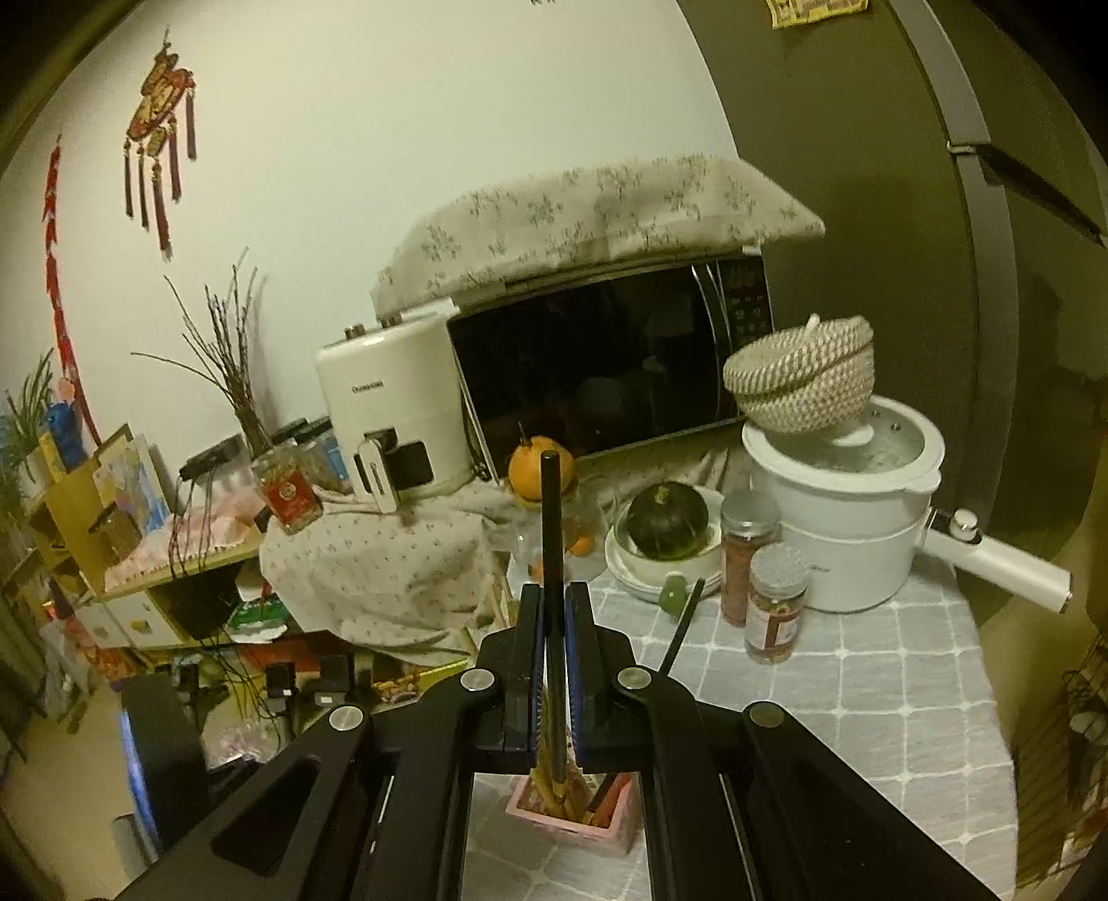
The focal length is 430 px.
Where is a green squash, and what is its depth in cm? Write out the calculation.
Pixel: (667, 514)
Edge pixels: (625, 521), (708, 521)
Size in the image = 708 - 625 = 83 px
Physical size: about 9.8 cm
Depth = focal length * physical size / size in the image = 430 * 9.8 / 83 = 50.8 cm
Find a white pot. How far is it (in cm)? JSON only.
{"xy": [852, 492], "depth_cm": 29.9}
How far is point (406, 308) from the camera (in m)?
0.440
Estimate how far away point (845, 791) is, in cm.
4.4
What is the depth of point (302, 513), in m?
0.690
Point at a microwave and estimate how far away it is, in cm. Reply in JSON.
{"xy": [602, 361], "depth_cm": 53.9}
